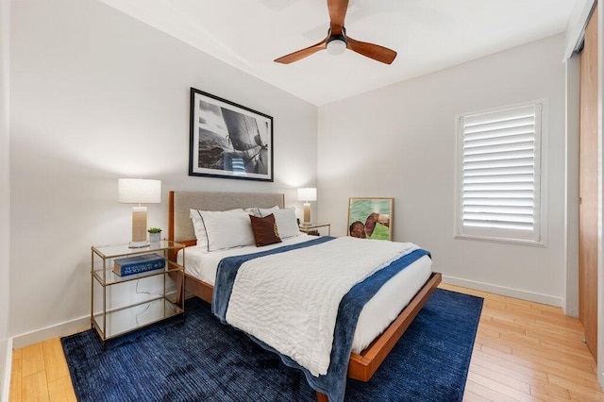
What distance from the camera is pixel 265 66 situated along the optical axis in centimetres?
345

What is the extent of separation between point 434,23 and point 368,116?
1677 millimetres

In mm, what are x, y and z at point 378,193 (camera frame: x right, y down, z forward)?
(1204, -111, 4051)

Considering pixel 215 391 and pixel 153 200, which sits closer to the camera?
pixel 215 391

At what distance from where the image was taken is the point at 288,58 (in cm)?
258

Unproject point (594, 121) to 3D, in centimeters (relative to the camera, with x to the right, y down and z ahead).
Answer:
(221, -60, 196)

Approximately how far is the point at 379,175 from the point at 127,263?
339 centimetres

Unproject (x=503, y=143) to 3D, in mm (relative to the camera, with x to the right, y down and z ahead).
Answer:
(2353, -667, 3021)

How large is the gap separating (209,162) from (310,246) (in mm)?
1595

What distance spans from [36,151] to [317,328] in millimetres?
2443

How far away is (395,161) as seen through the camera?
3.87m

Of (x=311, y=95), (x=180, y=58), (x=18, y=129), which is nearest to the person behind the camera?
(x=18, y=129)

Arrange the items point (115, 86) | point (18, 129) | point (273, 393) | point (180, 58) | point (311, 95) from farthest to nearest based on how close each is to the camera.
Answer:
point (311, 95)
point (180, 58)
point (115, 86)
point (18, 129)
point (273, 393)

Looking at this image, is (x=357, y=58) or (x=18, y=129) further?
(x=357, y=58)

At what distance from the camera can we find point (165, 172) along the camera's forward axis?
274cm

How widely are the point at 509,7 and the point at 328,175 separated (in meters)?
3.02

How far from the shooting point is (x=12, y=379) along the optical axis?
160 cm

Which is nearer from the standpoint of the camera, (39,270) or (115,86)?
(39,270)

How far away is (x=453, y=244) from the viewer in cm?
339

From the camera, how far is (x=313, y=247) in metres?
2.53

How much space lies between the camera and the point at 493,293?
3092mm

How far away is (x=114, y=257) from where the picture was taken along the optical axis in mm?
1934

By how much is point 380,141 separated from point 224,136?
234 centimetres
